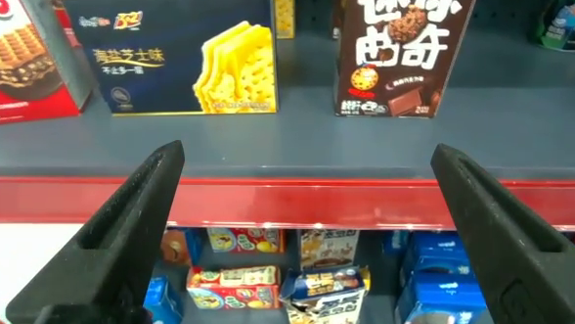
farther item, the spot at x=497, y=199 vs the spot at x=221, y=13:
the spot at x=221, y=13
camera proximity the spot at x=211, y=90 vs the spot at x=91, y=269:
the spot at x=91, y=269
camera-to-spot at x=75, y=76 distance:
0.308 m
